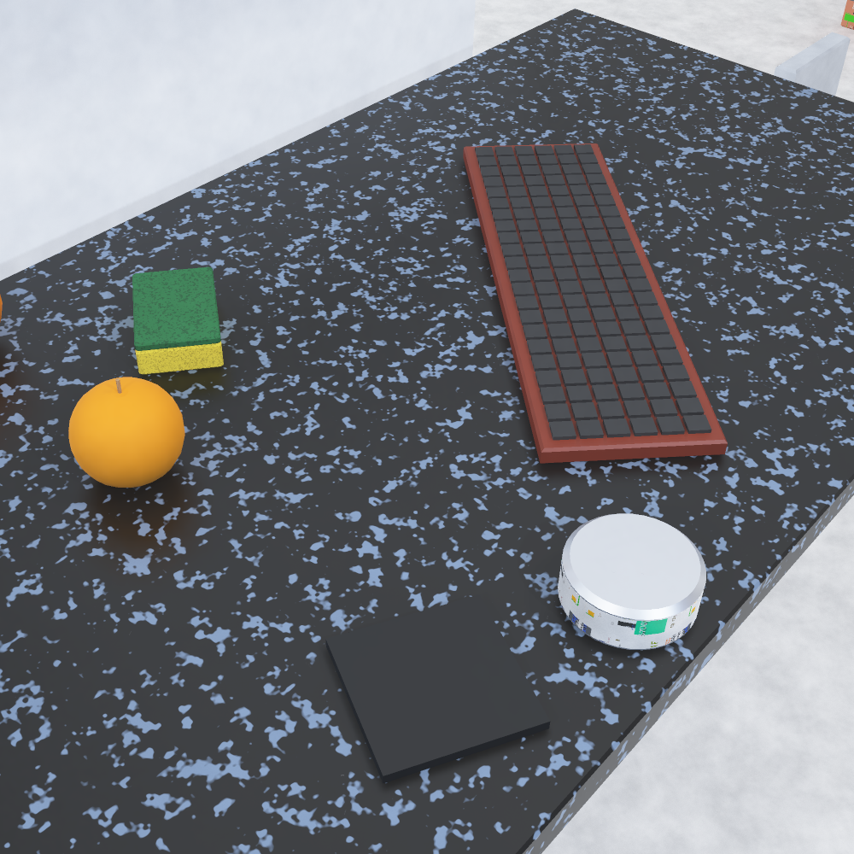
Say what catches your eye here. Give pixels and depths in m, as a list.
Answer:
- can (631, 581): 0.691 m

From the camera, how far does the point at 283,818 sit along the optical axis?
2.000 feet

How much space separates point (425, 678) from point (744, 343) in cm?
41.3

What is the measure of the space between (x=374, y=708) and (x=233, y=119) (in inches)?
33.08

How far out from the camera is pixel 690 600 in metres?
0.684

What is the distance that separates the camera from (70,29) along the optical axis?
110.1cm

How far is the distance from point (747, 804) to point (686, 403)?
35.21 inches

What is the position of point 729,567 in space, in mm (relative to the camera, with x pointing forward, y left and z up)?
(749, -190, -88)

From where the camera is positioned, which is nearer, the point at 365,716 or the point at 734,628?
the point at 365,716

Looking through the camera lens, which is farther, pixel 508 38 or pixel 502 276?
pixel 508 38

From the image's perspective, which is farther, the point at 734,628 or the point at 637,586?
the point at 734,628

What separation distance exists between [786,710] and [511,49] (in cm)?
96.7

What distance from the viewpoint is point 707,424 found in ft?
2.714

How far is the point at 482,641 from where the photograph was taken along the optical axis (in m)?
0.691

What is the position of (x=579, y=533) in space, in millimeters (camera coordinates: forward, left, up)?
(720, -92, -64)

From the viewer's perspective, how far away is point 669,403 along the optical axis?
0.844 meters

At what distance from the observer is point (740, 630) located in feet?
5.785

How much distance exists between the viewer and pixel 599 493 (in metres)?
0.797
